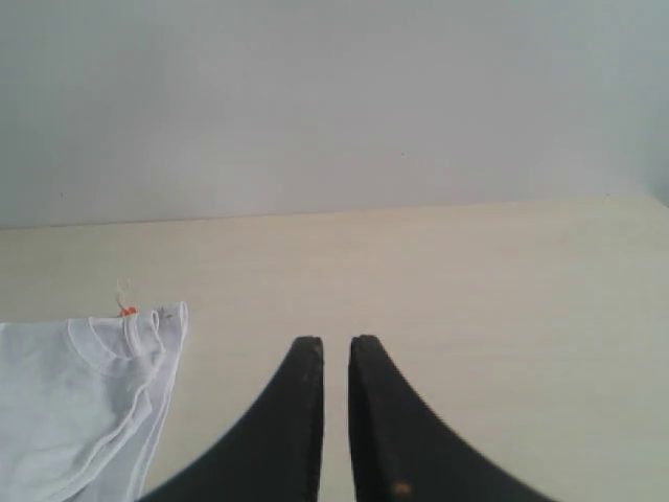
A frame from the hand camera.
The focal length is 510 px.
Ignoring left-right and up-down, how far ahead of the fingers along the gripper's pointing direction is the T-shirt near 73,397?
Approx. 0.250m.
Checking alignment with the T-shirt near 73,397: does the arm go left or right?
left
